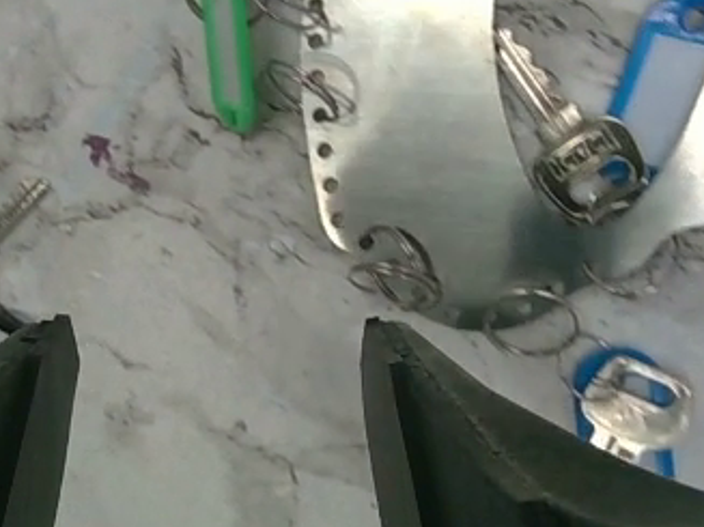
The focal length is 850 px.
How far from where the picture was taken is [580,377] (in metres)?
0.230

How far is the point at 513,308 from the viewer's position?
0.230 m

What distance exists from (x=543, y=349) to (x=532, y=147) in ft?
0.175

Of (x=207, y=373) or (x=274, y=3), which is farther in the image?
(x=207, y=373)

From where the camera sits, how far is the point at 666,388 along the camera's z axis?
227 millimetres

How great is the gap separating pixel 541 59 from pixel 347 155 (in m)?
0.055

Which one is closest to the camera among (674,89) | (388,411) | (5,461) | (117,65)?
(5,461)

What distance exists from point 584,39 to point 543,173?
0.112 feet

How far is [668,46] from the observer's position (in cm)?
21.1

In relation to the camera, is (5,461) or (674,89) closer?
(5,461)

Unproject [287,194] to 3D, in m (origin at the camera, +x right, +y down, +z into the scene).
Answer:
(-0.018, -0.019, 0.234)

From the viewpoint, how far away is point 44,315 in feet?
0.833

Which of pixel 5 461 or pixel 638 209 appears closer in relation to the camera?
pixel 5 461

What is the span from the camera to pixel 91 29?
0.769 feet

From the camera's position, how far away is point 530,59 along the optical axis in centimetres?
21.8

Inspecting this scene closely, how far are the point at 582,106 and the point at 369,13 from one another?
0.059m

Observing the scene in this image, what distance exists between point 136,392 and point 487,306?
10.7 centimetres

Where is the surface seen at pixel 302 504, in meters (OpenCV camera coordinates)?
(-0.015, 0.071, 0.251)

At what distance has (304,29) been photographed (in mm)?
224

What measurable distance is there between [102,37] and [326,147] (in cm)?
7.3

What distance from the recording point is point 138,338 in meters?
0.250

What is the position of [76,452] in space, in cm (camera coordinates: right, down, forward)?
(-8.7, 6.0, 26.1)

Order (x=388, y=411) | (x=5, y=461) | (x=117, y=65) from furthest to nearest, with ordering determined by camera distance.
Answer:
(x=117, y=65) → (x=388, y=411) → (x=5, y=461)
